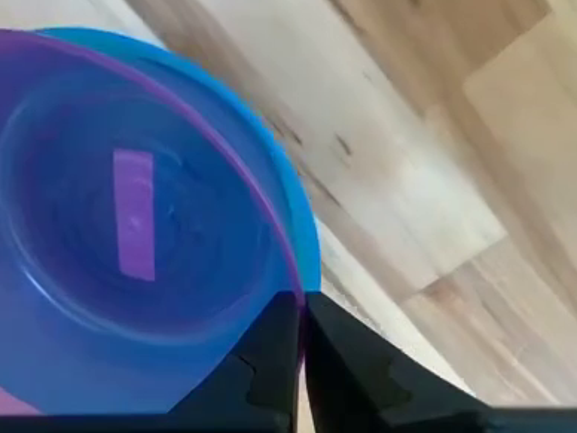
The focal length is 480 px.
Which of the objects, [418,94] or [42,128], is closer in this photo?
[42,128]

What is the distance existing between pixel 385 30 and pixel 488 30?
0.029 m

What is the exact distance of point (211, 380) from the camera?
6.5cm

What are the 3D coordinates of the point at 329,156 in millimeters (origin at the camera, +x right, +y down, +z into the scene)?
(13, -19, 157)

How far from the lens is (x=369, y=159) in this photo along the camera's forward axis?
156 millimetres

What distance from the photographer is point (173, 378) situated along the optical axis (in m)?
0.137

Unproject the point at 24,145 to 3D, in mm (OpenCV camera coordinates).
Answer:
(-72, -20, 128)

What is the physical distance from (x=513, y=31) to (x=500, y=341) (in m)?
0.104

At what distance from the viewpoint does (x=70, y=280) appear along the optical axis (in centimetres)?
14.1

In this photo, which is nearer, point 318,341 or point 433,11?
point 318,341

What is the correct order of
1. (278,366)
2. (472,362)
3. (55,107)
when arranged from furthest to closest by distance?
(472,362) → (55,107) → (278,366)

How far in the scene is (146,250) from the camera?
140 millimetres

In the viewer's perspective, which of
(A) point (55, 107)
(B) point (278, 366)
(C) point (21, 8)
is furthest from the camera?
(C) point (21, 8)

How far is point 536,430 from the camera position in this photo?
3.6 cm

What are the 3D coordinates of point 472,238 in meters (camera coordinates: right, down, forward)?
(0.060, 0.008, 0.164)

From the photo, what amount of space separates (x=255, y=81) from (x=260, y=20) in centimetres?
1.7

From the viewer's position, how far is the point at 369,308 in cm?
17.5

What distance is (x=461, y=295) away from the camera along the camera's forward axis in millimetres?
171

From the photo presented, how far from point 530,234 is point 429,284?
0.118ft

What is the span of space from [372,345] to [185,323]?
0.257 ft

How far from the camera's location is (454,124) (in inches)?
5.93

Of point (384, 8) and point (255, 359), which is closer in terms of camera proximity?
point (255, 359)

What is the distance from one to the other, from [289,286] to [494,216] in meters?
0.077
